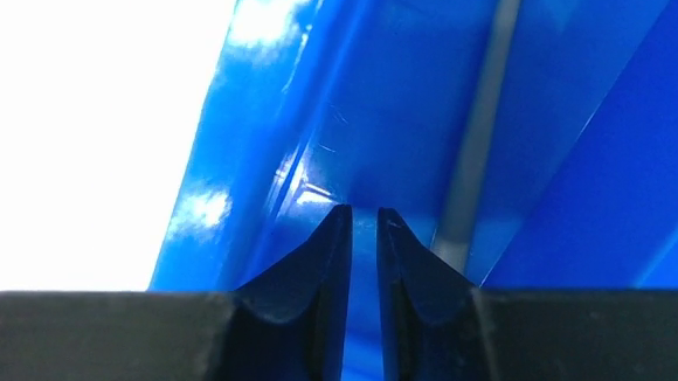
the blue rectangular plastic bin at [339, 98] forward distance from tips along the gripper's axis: 22 millimeters
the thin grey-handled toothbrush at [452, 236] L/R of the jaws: right
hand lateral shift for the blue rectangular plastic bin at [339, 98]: 7 millimeters to the left
